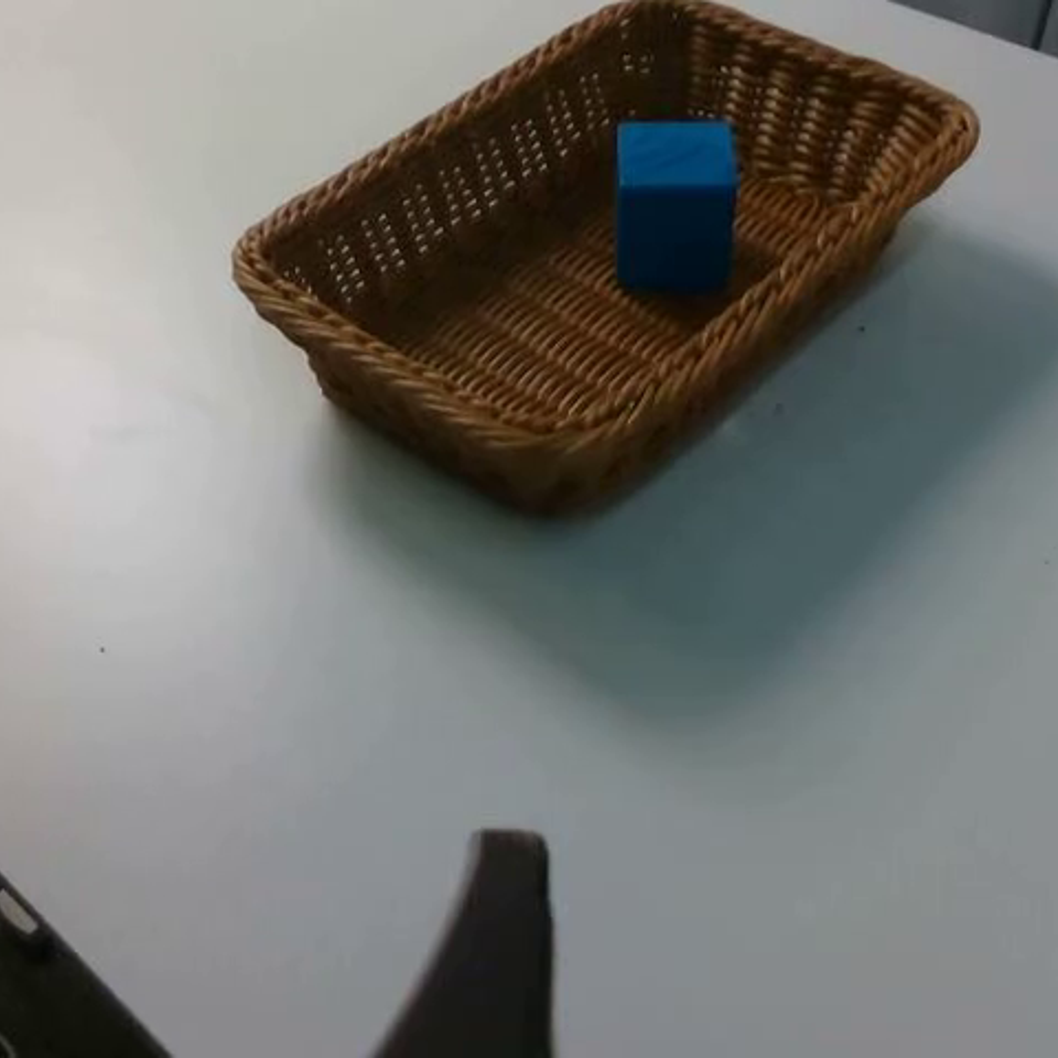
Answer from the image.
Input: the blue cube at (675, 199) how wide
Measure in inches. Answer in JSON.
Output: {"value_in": 2.0}
